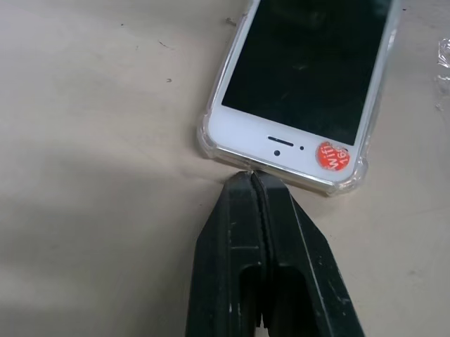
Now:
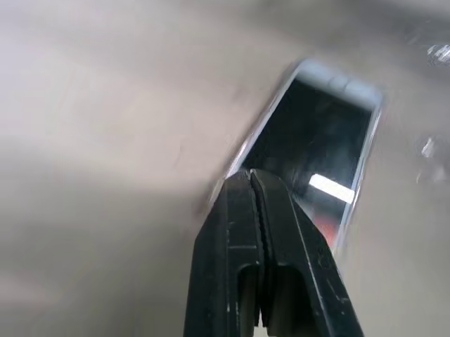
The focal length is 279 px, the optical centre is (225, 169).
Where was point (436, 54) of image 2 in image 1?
out of view
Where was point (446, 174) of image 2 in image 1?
out of view
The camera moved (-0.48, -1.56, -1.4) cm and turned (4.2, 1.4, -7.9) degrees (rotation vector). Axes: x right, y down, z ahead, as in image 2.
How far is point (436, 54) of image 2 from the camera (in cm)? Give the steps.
Match in image 1: out of view, so can't triangulate
Depth by eye ≈ 20.6 cm
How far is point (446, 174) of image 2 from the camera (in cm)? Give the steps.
Match in image 1: out of view, so can't triangulate
Depth by eye ≈ 14.4 cm
